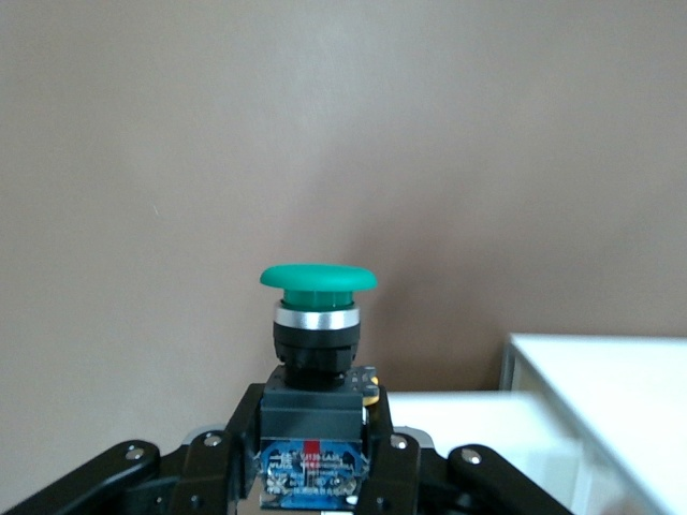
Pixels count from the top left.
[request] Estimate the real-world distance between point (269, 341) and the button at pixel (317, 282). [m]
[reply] 0.268 m
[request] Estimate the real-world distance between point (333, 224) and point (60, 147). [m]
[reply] 0.236 m
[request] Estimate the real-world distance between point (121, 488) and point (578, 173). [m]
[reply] 0.373 m
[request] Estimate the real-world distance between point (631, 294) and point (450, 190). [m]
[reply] 0.194 m
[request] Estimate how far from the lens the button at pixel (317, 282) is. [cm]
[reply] 13.5 cm
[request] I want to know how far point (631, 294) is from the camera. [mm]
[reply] 373 mm
